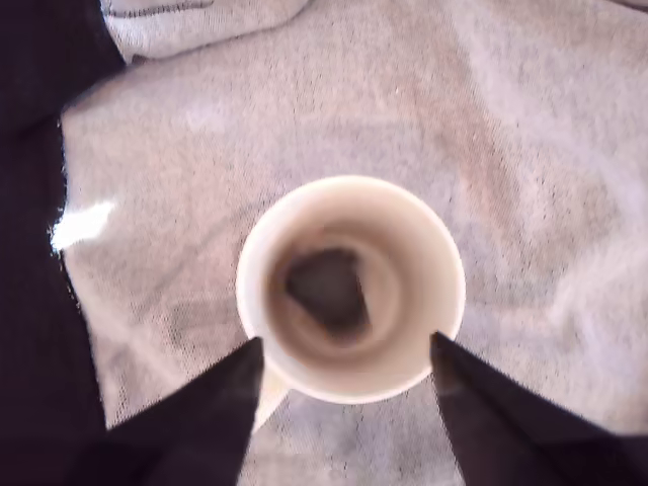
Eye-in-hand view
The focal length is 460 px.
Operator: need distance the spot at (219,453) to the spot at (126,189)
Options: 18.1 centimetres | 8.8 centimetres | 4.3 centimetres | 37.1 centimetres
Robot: 18.1 centimetres
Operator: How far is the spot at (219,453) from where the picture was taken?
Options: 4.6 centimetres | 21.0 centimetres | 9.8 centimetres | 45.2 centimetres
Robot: 9.8 centimetres
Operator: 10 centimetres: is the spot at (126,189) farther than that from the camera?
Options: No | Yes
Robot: Yes
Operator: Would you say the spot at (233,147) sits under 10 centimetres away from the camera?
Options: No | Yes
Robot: No
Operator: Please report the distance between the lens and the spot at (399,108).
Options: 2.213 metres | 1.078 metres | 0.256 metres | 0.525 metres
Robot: 0.256 metres
